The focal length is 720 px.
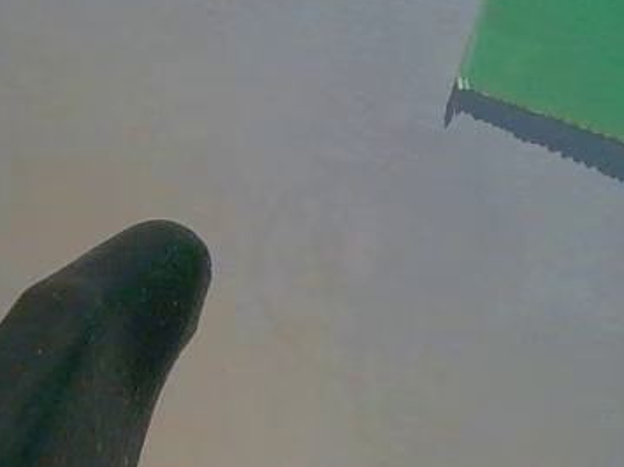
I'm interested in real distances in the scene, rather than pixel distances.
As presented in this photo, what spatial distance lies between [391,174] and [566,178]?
0.273ft

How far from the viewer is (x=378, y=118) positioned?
32.8cm

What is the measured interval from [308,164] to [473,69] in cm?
10.1

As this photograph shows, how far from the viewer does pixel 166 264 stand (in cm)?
9.1

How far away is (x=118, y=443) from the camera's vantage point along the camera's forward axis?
3.06 inches

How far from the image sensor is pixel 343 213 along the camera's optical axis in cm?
37.2

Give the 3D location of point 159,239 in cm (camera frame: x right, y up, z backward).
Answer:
(-2.0, -0.1, -9.5)

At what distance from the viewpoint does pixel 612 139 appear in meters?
0.287

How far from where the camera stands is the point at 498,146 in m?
0.310

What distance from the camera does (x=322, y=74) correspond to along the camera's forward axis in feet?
1.060

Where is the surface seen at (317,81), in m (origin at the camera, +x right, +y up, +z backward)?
(0.002, 0.070, -0.326)

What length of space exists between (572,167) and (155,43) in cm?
20.1

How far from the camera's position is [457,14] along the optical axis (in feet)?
0.920

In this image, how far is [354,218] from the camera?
371 millimetres

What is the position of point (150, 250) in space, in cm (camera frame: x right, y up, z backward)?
(-2.0, -0.2, -9.2)
